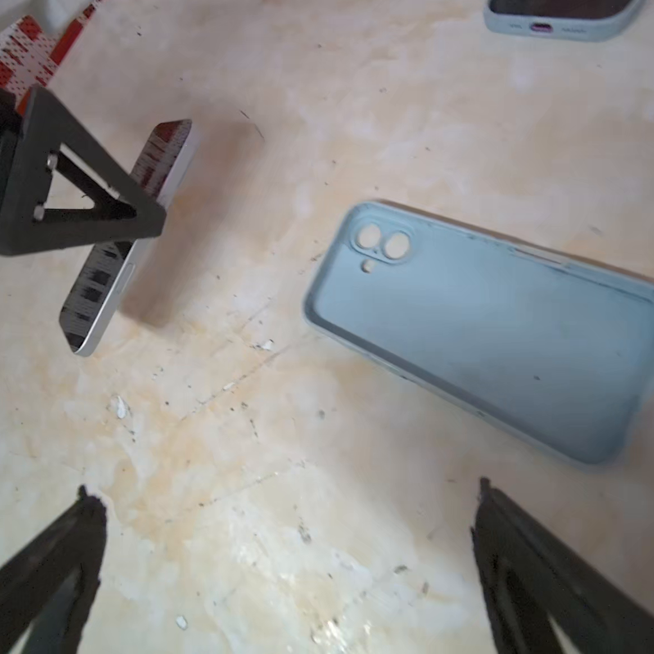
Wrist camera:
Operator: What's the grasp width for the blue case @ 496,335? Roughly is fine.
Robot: 8cm
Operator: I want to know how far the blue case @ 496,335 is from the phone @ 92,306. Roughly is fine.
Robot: 22cm
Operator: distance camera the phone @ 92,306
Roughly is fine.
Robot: 23cm
